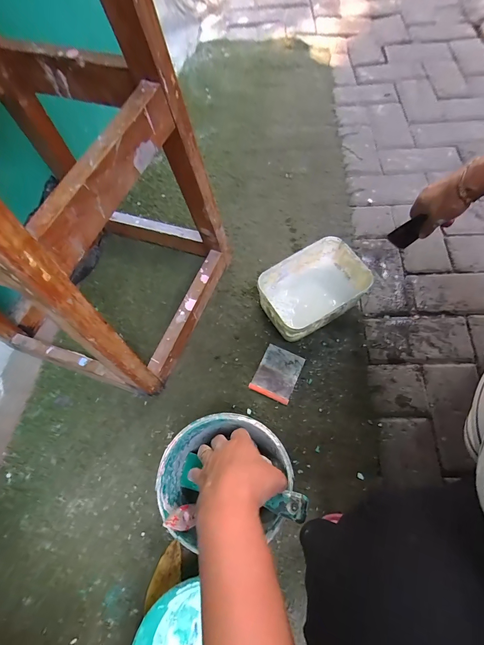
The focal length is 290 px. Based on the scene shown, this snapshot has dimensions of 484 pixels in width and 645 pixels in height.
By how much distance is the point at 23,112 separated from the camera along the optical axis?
519 millimetres

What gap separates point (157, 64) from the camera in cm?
37.8

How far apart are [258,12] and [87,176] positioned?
63.27 inches

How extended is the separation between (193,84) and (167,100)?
0.917 meters

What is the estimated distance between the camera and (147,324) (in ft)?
2.083

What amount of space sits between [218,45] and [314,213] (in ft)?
3.164

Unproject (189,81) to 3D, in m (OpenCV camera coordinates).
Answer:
(-0.179, -0.802, 1.144)

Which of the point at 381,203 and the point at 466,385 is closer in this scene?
the point at 466,385

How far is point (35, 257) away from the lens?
0.276 metres

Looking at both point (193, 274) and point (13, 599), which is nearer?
point (13, 599)

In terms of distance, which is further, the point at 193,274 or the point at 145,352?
the point at 193,274

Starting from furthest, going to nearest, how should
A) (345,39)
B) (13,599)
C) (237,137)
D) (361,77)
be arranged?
(345,39) → (361,77) → (237,137) → (13,599)

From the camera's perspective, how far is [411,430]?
0.514 meters

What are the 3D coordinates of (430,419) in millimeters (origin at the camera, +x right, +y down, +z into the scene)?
(355, 191, 523)

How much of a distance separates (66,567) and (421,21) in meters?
2.025

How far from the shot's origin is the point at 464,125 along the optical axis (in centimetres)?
95.4

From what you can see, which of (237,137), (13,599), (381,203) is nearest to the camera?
(13,599)

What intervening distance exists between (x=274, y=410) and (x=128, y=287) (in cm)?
43.3

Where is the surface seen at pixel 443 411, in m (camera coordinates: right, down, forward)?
(0.386, 0.176, 0.532)

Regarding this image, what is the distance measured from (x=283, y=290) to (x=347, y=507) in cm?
42.4

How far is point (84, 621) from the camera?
38.4 centimetres

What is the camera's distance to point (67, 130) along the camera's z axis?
2.617 ft

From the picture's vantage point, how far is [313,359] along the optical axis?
1.917 feet
